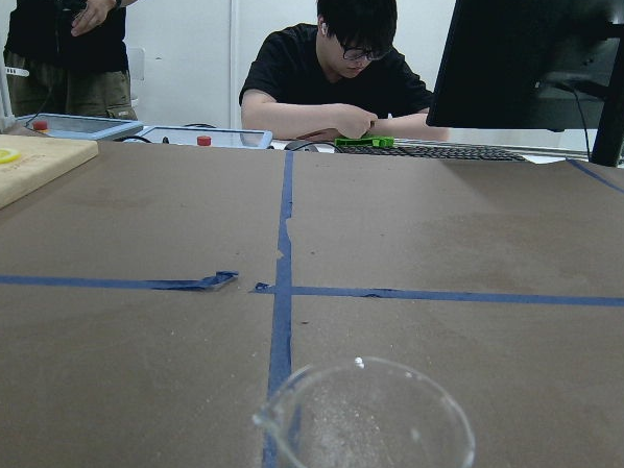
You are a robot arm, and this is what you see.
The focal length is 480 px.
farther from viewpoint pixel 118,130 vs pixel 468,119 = Pixel 118,130.
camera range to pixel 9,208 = 0.399 m.
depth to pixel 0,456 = 0.175 m.
